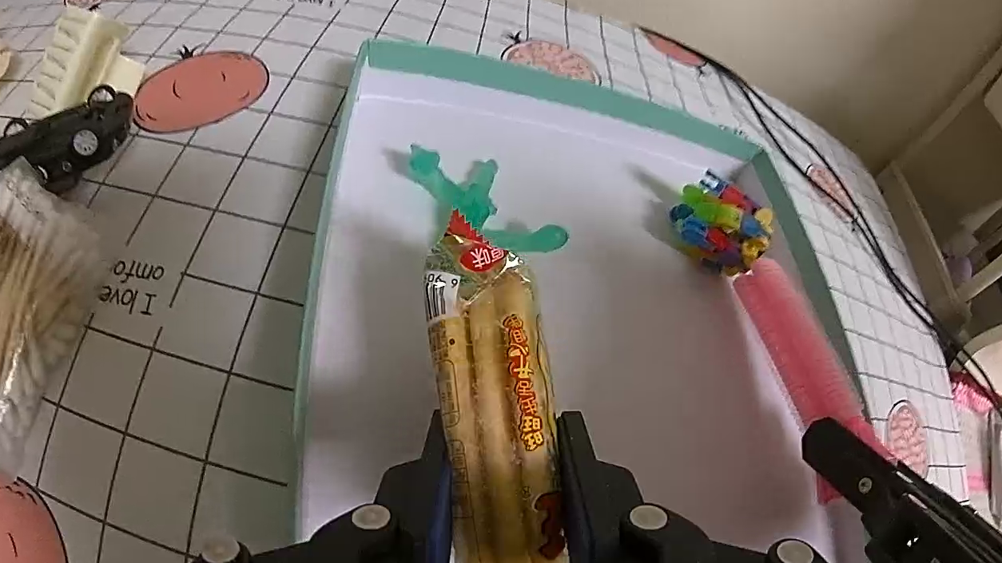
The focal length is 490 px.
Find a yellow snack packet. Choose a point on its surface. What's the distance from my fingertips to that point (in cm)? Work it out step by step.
Where the fingertips would meet: pixel (501, 429), depth ~ 13.1 cm
Yellow snack packet: pixel (495, 382), depth ~ 10.3 cm
Ahead = object depth - fingertip depth = 10.3 - 13.1 = -2.8 cm
Right of the fingertips ~ -0.1 cm
Down from the fingertips ~ -1.8 cm
Straight-line distance = sqrt(ahead**2 + right**2 + down**2) = sqrt((-2.8)**2 + (-0.1)**2 + (-1.8)**2) = 3.3 cm
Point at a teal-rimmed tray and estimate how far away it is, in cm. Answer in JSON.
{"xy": [324, 230], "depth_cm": 14.1}
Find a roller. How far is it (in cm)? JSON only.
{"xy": [792, 351], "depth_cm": 17.1}
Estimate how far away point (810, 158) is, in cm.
35.2
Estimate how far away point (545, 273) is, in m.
0.189
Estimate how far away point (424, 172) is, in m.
0.181
